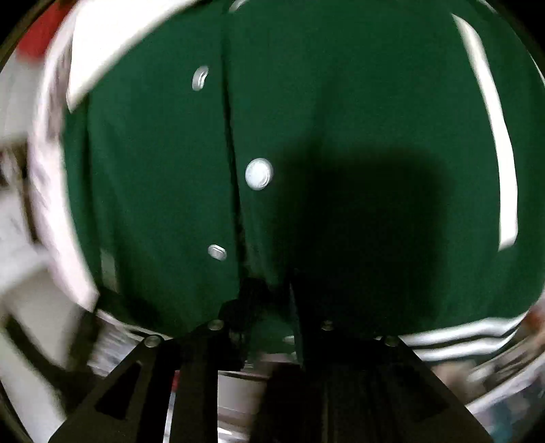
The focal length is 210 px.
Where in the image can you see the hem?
[460, 337]

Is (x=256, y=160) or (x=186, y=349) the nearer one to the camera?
(x=186, y=349)

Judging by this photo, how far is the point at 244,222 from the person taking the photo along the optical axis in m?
0.11

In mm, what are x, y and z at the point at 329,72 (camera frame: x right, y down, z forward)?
(29, -79, 80)

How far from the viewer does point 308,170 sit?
0.314 feet

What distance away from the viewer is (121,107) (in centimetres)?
11.5

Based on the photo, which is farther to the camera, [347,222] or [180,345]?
[347,222]

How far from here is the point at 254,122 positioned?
96 mm

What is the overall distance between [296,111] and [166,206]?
96 millimetres

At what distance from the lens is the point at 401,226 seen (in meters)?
0.09

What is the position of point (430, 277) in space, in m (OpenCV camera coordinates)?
(0.088, 0.026, 0.091)

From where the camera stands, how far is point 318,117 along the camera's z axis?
0.09m

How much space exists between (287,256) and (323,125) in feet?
0.22

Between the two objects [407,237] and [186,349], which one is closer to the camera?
[186,349]

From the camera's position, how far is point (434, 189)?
0.08 meters

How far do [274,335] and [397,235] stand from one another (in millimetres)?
91

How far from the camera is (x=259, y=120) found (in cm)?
9.5

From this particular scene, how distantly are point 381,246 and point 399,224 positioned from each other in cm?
1.5
